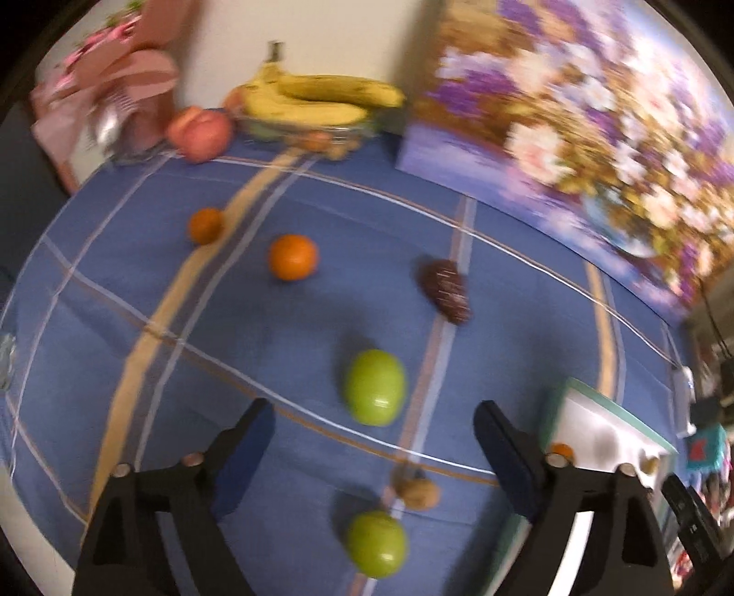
Quick question, how long is the dark brown fruit seen at <445, 291>?
1. 109 mm
2. 59 mm
2.
Is the dark brown fruit seen at <445, 291> nearer to the camera than the green fruit seen at <376, 388>, or the other way round?
1. the green fruit
2. the dark brown fruit
1.
How wide does the dark brown fruit seen at <445, 291> measure?
1. 34 mm
2. 122 mm
3. 18 mm
4. 65 mm
1.
What's the minimum gripper opening that fits around the green fruit seen at <376, 388>?
1. 27 mm
2. 41 mm
2.
Of the two, the small brown fruit seen at <417, 493> and the peach, which one is farther back?
1. the peach
2. the small brown fruit
1.
how far apart the dark brown fruit seen at <445, 291> and the peach seen at <199, 133>
1. 83 mm
2. 40 mm
3. 169 mm
4. 345 mm
4.
